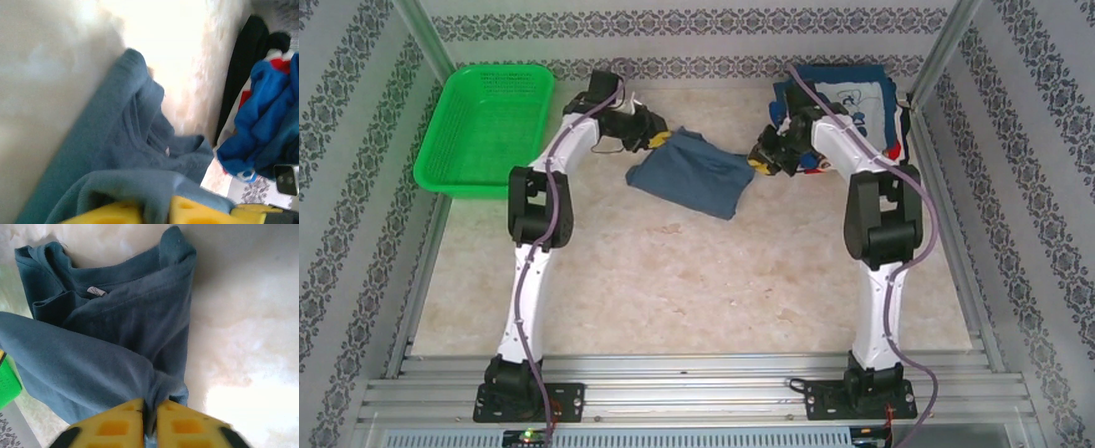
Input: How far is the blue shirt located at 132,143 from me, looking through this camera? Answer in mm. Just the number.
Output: 166
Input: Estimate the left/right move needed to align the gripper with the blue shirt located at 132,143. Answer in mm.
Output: 19 left
